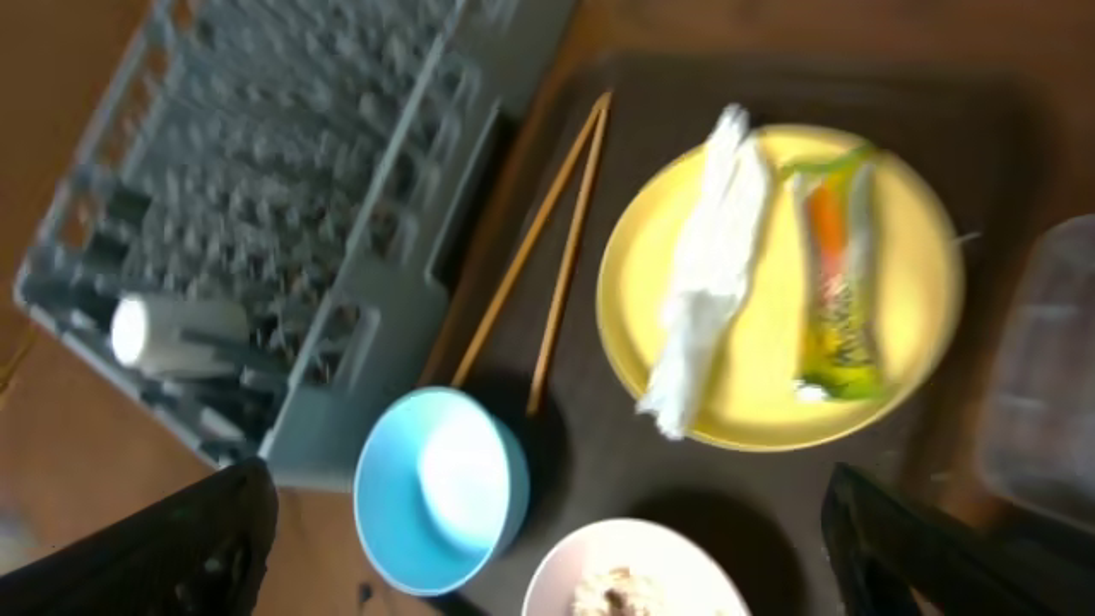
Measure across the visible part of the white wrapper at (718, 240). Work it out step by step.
Actual size ≈ 18.3 cm
Opposite edges: (671, 436), (747, 124)
Size in the image = sqrt((747 - 671)^2 + (436 - 124)^2) = 321 px
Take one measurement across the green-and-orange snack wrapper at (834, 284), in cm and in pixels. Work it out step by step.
Actual size ≈ 13.0 cm
Opposite edges: (828, 160), (840, 399)
Size in the image = sqrt((840 - 828)^2 + (399 - 160)^2) = 239 px
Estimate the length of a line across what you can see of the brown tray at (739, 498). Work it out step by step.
Actual size ≈ 27.2 cm
Opposite edges: (495, 329), (963, 356)
Size in the image = sqrt((963 - 495)^2 + (356 - 329)^2) = 469 px
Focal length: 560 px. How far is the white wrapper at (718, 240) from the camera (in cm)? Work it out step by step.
Distance from the camera = focal length * actual size / size in the image = 560 * 18.3 / 321 = 31.9 cm
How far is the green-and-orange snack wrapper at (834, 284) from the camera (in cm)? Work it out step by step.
Distance from the camera = focal length * actual size / size in the image = 560 * 13.0 / 239 = 30.5 cm
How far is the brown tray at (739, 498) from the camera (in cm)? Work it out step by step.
Distance from the camera = focal length * actual size / size in the image = 560 * 27.2 / 469 = 32.5 cm
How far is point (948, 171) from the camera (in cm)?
29.0
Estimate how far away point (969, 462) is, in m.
0.26
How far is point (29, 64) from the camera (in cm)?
68.5
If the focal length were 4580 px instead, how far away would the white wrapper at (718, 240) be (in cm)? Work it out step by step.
Distance from the camera = focal length * actual size / size in the image = 4580 * 18.3 / 321 = 261.1 cm
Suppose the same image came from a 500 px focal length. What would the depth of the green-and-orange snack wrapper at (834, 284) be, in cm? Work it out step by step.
Distance from the camera = focal length * actual size / size in the image = 500 * 13.0 / 239 = 27.2 cm
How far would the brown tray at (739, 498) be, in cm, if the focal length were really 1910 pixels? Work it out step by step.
Distance from the camera = focal length * actual size / size in the image = 1910 * 27.2 / 469 = 110.8 cm
